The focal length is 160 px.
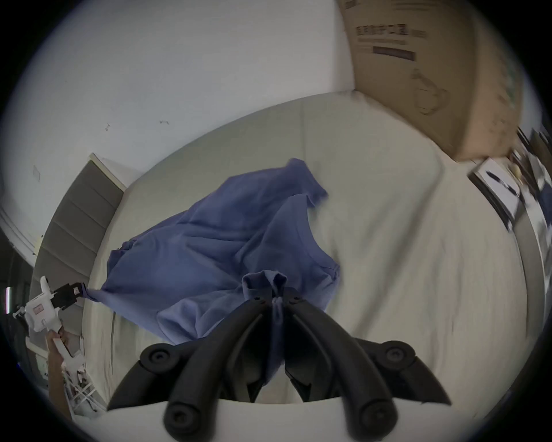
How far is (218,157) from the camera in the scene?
451 millimetres

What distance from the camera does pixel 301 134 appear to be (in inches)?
15.06

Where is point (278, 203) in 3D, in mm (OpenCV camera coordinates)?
(4, -27, 242)

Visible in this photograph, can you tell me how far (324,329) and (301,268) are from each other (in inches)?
4.64

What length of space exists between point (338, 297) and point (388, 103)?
2.046ft

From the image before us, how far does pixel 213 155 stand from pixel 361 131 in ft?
1.418

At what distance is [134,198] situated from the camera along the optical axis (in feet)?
1.879

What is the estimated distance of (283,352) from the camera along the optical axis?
0.264 feet

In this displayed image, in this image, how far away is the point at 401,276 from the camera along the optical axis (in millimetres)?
152

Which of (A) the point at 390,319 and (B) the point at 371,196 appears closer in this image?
(A) the point at 390,319

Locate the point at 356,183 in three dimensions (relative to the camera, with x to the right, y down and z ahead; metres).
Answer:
(0.134, -0.064, 0.249)

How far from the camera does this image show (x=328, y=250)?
8.02 inches

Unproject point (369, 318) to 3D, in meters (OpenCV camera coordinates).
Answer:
(0.103, 0.107, 0.141)

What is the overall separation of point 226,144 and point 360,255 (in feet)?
1.672

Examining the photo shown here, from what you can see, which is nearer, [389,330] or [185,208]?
[389,330]

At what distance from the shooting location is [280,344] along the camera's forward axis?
8.0 centimetres

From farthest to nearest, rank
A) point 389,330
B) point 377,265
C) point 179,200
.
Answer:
1. point 179,200
2. point 377,265
3. point 389,330

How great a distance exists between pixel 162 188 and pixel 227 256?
460 mm

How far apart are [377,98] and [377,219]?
566 millimetres

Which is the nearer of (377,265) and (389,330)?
(389,330)

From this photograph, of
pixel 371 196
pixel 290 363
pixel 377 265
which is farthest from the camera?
pixel 371 196

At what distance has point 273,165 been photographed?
0.339 metres

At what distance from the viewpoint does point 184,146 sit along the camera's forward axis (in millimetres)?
669
